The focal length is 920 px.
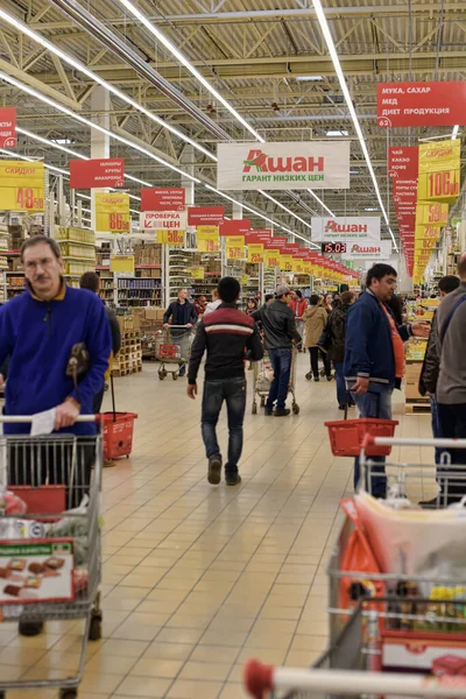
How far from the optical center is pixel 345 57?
746 inches

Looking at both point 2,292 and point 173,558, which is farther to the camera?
point 2,292

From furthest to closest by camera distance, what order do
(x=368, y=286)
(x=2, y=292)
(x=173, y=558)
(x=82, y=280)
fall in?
1. (x=2, y=292)
2. (x=82, y=280)
3. (x=368, y=286)
4. (x=173, y=558)

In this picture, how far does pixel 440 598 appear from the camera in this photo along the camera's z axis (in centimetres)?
243

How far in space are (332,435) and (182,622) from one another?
2.33 meters

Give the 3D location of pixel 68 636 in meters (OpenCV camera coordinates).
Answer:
(-0.75, 1.31, 4.19)

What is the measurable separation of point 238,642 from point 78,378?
4.54 ft

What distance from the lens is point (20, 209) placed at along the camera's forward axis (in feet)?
51.1

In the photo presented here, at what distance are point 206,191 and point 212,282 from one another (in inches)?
640

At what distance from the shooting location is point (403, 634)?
7.53ft

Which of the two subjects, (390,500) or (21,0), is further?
(21,0)

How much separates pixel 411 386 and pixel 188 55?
1089 cm

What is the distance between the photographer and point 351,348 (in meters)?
6.35

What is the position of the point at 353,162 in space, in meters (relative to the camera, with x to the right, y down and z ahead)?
(3.93, -6.09, 29.81)

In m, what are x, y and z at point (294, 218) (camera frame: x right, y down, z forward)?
(3.75, -8.03, 56.06)

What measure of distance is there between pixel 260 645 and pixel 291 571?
1.17 meters

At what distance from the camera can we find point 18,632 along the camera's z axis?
4250 millimetres

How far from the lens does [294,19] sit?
1742 centimetres

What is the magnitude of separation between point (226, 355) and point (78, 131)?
24488mm

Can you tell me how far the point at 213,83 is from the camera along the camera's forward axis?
21.1 m

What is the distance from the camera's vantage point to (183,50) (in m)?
19.7

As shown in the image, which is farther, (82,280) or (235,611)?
(82,280)

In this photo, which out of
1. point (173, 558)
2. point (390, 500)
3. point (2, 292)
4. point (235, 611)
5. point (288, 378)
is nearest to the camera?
point (390, 500)
